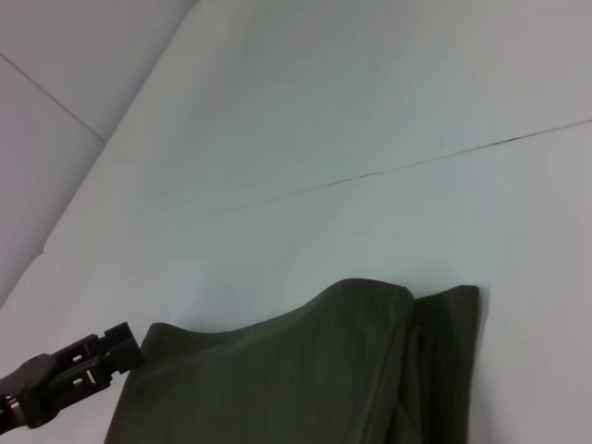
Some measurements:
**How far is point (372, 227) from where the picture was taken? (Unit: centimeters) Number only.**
39.8

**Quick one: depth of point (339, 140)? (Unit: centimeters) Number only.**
49.4

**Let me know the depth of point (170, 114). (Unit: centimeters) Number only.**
82.6

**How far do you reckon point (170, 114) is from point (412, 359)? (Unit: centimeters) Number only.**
62.2

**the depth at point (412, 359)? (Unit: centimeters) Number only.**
30.8

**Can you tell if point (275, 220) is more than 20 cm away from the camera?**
yep

